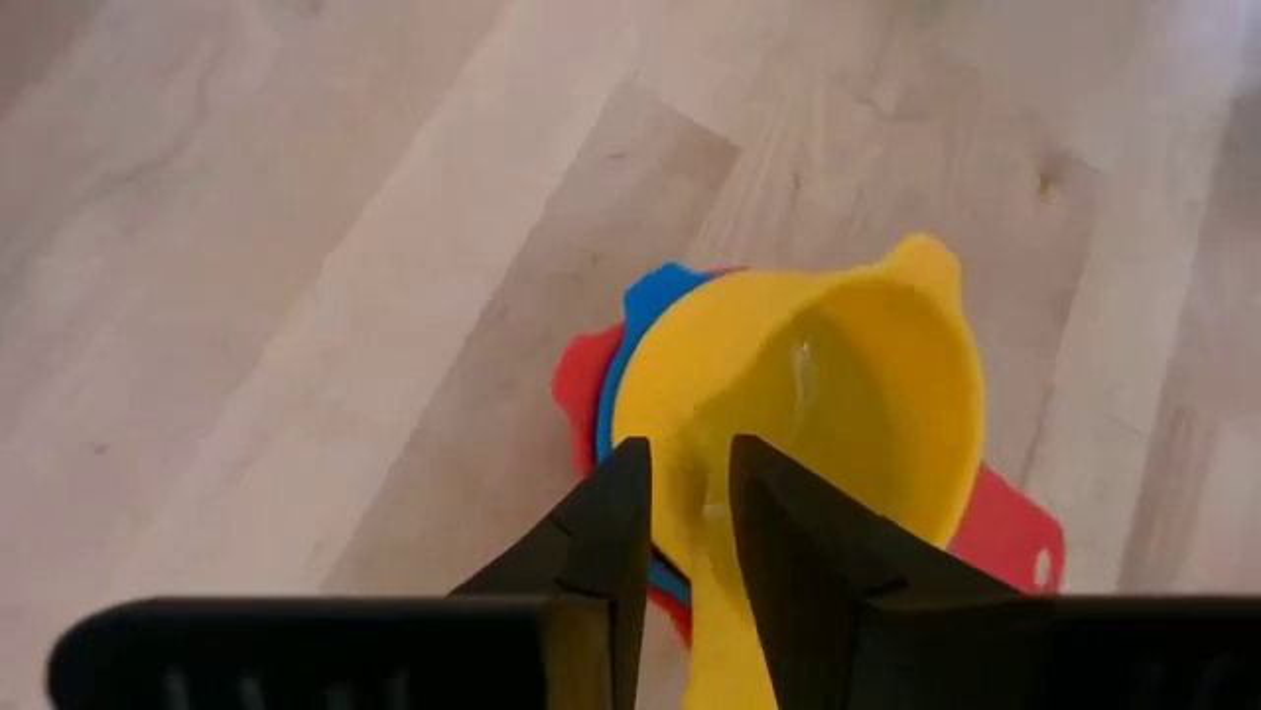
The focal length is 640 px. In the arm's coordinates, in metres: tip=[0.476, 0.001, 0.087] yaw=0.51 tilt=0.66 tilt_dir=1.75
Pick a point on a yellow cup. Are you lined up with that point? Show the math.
Yellow cup: pixel (838, 425)
Going straight down, the gripper lands at: (665, 481)
Offset right in the image ≈ 0.046 m
Offset up in the image ≈ 0.015 m
Image right, in the arm's axes = (cos(yaw), sin(yaw)) = (cos(0.51), sin(0.51)) = (0.873, 0.488)
Image up, in the arm's axes = (-sin(yaw), cos(yaw)) = (-0.488, 0.873)
Move = offset right * image right + offset up * image up = 0.046 * (0.873, 0.488) + 0.015 * (-0.488, 0.873) = (0.033, 0.036) m
Target = tip + move = (0.476, 0.001) + (0.033, 0.036) = (0.509, 0.037) m
Distance to move = sqrt(0.033^2 + 0.036^2) = 0.049 m
Lined up (within 0.02 m)? 0.049 >= 0.02, so no
